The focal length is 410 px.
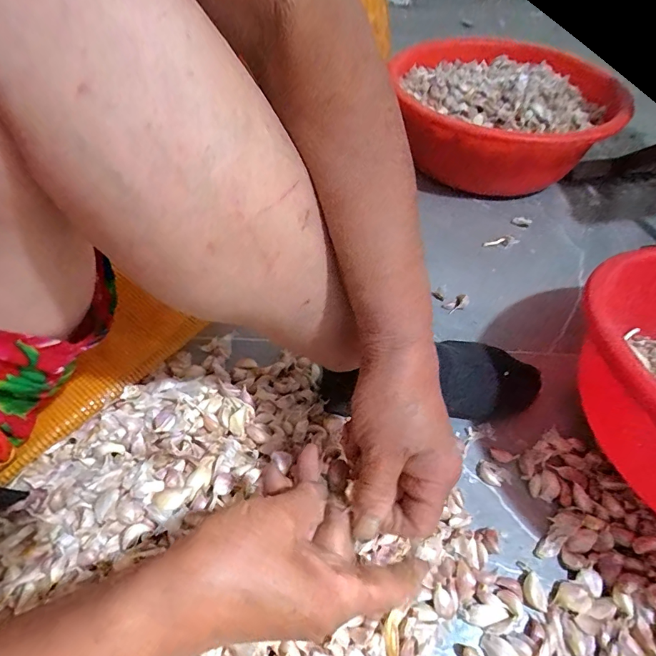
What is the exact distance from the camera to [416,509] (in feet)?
0.886

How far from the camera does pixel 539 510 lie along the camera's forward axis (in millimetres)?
393

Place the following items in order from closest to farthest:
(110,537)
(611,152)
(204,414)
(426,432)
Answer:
(426,432) → (110,537) → (204,414) → (611,152)

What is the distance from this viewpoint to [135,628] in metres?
0.181

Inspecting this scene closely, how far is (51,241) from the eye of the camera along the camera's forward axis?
25.1 centimetres

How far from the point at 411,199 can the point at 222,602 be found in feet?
0.769

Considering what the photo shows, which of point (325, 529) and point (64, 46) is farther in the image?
point (325, 529)

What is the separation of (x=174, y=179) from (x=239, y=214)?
0.119 feet

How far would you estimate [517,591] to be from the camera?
345 millimetres

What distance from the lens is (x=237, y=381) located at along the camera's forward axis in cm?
44.9

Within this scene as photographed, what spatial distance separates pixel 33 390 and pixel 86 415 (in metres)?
0.081

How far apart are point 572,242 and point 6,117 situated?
0.721 meters

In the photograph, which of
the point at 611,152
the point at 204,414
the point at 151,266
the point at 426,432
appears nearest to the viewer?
the point at 151,266

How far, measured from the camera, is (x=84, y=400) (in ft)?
1.325

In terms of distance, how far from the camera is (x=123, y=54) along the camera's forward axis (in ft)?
0.514

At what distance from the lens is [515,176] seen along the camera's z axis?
67.3 cm

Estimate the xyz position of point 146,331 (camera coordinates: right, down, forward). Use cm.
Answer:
(-20.8, 0.4, 47.5)

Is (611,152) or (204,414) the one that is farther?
(611,152)

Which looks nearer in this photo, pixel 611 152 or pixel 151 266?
pixel 151 266

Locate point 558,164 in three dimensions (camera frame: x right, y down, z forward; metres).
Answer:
(0.360, -0.255, 0.648)

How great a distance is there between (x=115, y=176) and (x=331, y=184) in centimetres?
11.9

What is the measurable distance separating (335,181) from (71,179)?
13.7 cm

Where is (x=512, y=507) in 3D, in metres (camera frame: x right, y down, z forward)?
(0.177, 0.172, 0.397)
